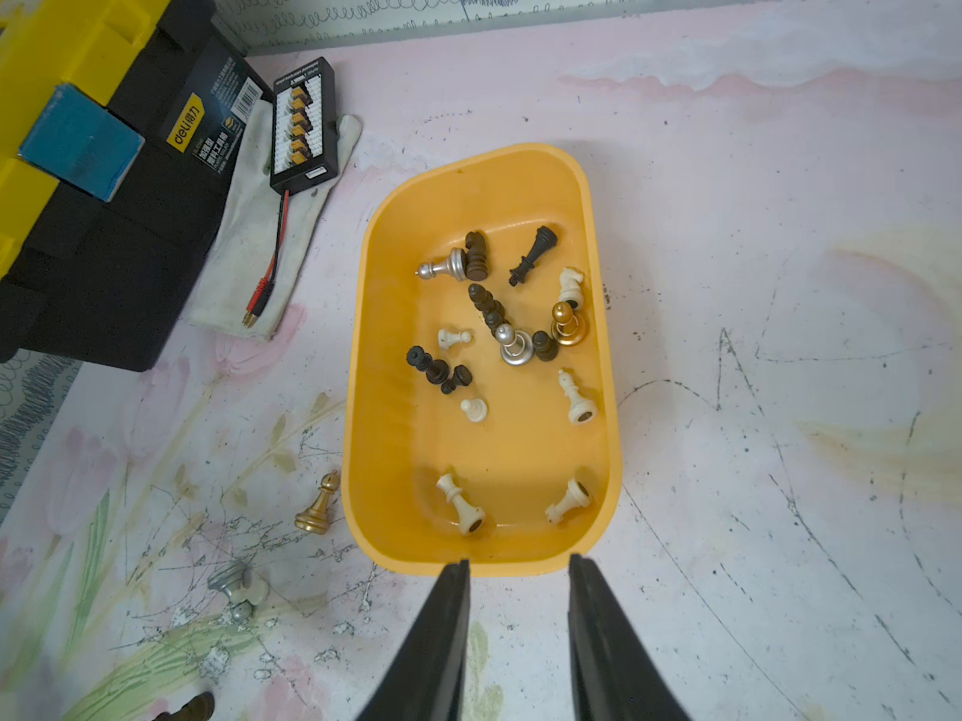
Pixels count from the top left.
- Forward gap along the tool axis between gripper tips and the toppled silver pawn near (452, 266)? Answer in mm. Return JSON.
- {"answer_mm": 244}
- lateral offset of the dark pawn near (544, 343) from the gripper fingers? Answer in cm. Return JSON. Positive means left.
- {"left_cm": -2.0}
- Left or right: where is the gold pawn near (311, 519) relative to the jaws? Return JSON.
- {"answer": "left"}
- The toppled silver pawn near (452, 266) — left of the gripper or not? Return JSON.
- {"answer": true}
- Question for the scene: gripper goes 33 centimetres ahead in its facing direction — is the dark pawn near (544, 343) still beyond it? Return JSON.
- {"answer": false}
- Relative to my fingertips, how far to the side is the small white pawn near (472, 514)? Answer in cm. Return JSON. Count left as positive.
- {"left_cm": 2.7}
